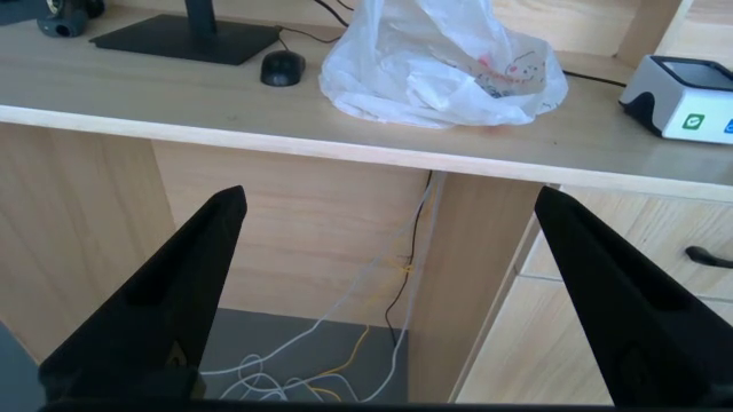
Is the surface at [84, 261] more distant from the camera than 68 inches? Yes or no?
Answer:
no
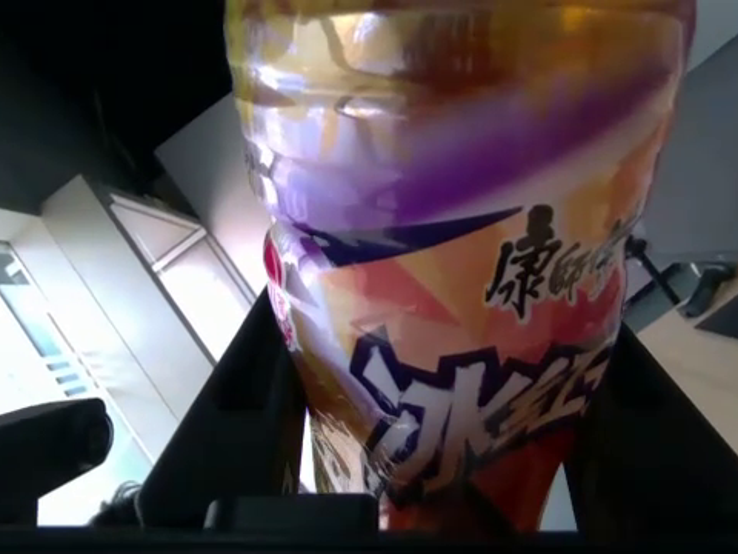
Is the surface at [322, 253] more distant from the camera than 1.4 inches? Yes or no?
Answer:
yes
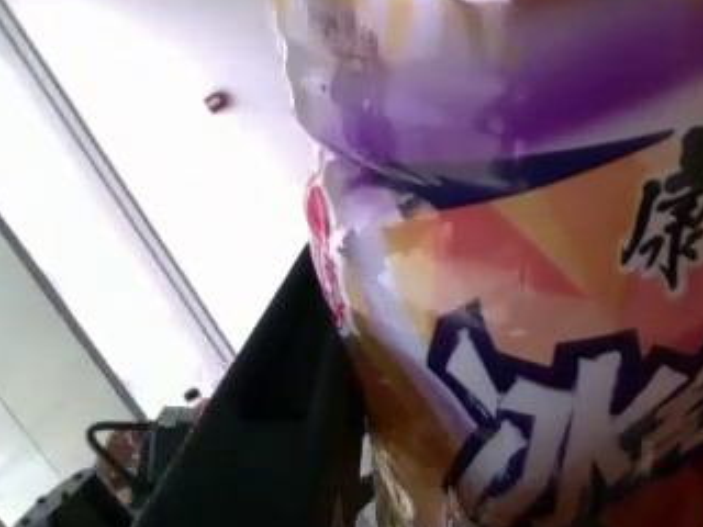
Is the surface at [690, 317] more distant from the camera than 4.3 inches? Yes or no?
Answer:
no
